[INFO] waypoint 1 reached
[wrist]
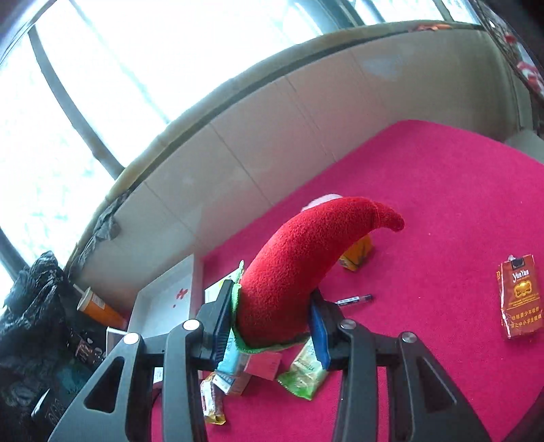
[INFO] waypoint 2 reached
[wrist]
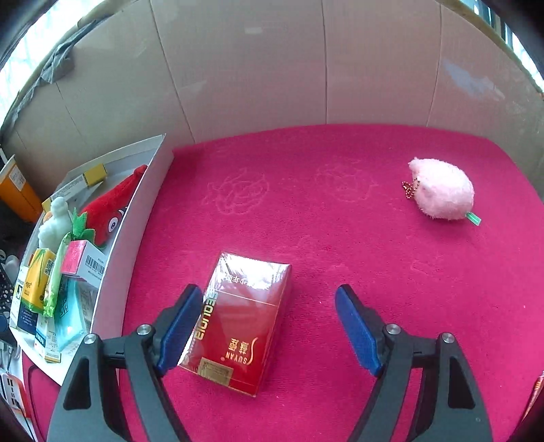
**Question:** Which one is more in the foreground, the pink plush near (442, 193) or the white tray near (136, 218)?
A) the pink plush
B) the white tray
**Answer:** A

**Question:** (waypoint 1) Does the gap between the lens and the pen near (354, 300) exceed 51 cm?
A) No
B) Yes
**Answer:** A

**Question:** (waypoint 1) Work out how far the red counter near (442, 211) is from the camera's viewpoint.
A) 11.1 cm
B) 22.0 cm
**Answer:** B

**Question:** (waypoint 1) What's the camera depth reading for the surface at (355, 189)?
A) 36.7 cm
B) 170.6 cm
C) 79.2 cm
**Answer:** A

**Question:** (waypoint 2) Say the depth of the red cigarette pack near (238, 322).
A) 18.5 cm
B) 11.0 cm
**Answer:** B

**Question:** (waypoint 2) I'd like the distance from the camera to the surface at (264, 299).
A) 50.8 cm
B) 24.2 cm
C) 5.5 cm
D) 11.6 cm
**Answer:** D

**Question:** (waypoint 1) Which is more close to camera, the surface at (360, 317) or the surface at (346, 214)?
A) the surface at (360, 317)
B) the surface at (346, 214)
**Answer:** B

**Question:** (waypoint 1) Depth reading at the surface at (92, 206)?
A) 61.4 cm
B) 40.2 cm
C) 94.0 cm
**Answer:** B

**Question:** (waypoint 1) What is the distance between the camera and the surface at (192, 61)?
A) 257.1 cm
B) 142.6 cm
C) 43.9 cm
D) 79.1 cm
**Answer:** C

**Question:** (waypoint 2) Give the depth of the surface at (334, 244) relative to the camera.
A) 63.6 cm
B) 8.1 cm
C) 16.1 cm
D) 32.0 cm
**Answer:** C

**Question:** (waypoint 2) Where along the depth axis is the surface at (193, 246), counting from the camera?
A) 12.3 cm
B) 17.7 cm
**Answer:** B

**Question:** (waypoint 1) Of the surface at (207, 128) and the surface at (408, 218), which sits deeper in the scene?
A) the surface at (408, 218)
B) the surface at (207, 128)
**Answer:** B

